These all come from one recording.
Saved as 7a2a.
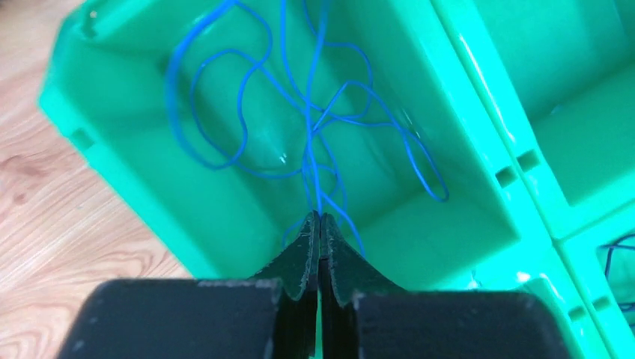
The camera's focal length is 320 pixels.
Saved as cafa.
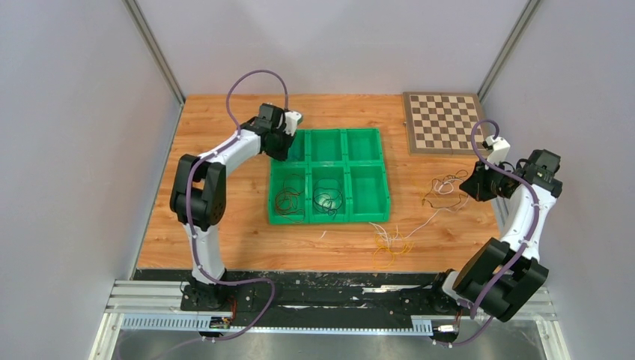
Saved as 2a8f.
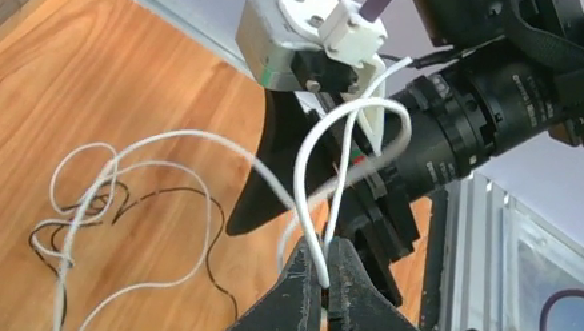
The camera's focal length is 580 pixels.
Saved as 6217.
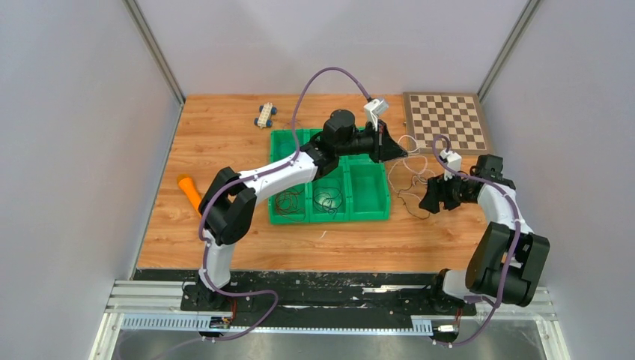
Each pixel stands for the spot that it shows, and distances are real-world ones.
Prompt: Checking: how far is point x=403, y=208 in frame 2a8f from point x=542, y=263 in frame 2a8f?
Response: 44.9 cm.

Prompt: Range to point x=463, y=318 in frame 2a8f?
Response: 53.5 cm.

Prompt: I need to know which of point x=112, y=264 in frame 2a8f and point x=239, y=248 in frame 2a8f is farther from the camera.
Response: Point x=239, y=248 in frame 2a8f.

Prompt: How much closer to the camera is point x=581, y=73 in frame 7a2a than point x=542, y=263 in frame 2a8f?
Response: 48.1 cm.

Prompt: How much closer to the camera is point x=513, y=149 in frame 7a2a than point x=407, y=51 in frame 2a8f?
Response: 47.5 cm.

